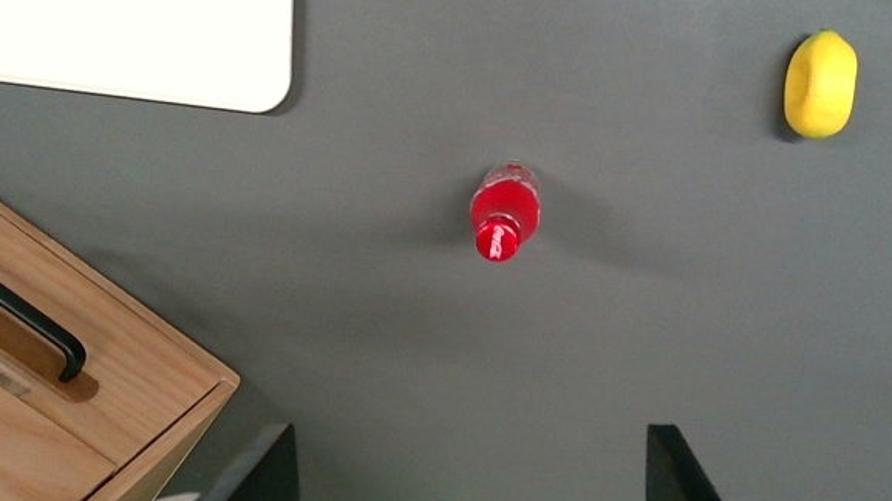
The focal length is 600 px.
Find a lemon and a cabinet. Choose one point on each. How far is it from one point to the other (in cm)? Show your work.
Lemon: at (821, 85), depth ≈ 46.8 cm
Cabinet: at (108, 378), depth ≈ 51.2 cm
Gap in the image plane ≈ 64.1 cm
Depth gap = 51.2 − 46.8 = 4.4 cm
Distance = √(gap in the image plane² + depth gap²) = √(64.1² + 4.4²) = 64.3 cm
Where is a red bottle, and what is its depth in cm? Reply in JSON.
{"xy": [504, 214], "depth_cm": 39.1}
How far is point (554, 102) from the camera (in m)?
0.53
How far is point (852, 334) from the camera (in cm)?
56.9
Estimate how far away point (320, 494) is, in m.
0.65
